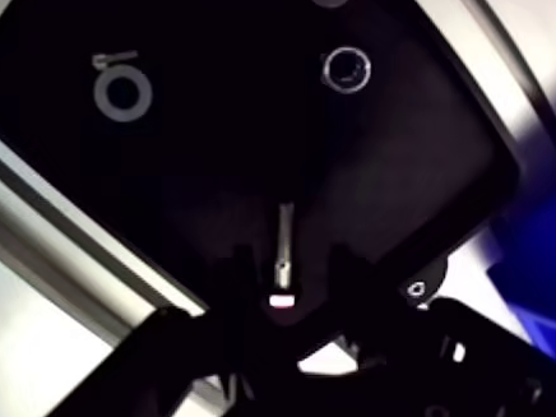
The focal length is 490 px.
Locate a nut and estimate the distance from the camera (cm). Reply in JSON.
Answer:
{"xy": [346, 66], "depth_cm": 17.8}

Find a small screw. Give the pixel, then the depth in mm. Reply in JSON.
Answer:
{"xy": [115, 58], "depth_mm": 171}

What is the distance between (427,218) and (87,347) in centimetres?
18.0

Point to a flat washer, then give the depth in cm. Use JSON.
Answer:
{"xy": [123, 95], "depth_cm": 18.0}

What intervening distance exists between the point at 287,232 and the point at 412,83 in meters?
0.08

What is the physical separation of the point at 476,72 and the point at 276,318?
0.15 metres

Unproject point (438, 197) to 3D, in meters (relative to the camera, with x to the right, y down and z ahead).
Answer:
(0.072, -0.005, 0.212)

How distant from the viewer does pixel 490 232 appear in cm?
22.6

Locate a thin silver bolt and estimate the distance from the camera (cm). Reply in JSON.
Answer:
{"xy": [283, 246], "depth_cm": 20.5}

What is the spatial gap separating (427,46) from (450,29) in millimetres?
14

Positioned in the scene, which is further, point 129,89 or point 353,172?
point 353,172

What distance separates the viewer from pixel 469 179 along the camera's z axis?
0.21 metres

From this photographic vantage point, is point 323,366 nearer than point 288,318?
No

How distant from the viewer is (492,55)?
0.614ft

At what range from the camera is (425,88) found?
18.9 centimetres

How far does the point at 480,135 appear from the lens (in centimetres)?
20.0

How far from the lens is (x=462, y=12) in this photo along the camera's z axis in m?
0.18

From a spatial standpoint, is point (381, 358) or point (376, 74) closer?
point (381, 358)

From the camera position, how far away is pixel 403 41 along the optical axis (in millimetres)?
180

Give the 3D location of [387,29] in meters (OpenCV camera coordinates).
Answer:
(0.044, -0.068, 0.177)

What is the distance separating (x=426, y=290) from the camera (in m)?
0.23
